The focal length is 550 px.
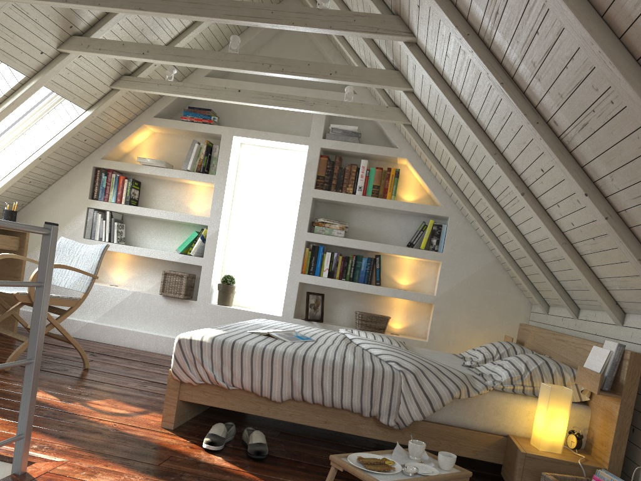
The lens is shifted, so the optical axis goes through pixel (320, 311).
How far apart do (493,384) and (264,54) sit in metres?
3.38

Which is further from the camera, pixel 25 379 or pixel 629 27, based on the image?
pixel 25 379

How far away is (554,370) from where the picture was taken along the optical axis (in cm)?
237

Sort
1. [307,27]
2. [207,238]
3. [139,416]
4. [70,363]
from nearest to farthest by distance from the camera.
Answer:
[307,27]
[139,416]
[70,363]
[207,238]

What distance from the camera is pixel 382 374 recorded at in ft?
7.61

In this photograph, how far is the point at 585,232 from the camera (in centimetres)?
213

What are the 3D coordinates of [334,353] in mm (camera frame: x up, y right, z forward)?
(-188, 64, 2496)

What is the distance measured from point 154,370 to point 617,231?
2.91m

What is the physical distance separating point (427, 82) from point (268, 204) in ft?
7.21

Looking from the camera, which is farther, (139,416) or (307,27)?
(139,416)

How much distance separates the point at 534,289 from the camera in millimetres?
3537

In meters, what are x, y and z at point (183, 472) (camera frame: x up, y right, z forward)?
(-0.59, -0.51, 2.04)

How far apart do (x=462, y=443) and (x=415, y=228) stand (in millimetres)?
2314

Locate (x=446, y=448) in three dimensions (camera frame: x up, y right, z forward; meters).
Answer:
(-0.58, 0.54, 2.35)

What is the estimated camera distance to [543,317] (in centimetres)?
364

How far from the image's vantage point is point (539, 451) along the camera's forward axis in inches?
82.7

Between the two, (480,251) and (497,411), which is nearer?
(497,411)

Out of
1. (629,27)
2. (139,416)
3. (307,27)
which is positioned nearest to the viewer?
(629,27)

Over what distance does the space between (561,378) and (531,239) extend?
848 mm

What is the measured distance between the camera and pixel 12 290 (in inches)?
131

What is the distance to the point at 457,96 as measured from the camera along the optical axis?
240 centimetres

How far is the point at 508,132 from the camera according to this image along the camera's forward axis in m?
2.15

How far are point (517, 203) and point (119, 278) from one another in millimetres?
3340
